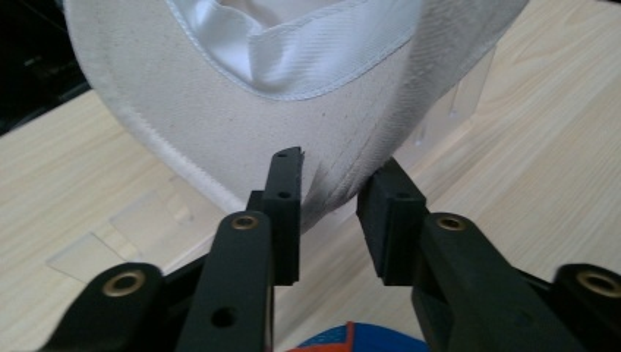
The spot at pixel (x=262, y=269) further away than the white cap at (x=220, y=110)?
[A] Yes
[B] No
B
How long would a straight line from the spot at pixel (x=400, y=310) to the white cap at (x=220, y=110) be?
[A] 0.043 m
[B] 0.102 m
[C] 0.155 m
[D] 0.066 m
C
Is the spot at pixel (x=381, y=338) nearer than 0.31 m to the camera or not?
[A] Yes
[B] No
A
Say the depth of the spot at pixel (x=153, y=244).
[A] 0.093 m
[B] 0.204 m
B
For this image, determine the depth of the spot at pixel (x=400, y=310).
[A] 0.089 m
[B] 0.864 m
[C] 0.190 m
[D] 0.405 m
C
Work out how far the spot at pixel (x=153, y=244) is from the spot at pixel (x=72, y=189).
[A] 0.618 m
[B] 0.302 m
[C] 0.147 m
C
Estimate how far from the lens the spot at pixel (x=72, y=189) is.
[A] 0.185 m
[B] 0.289 m
B
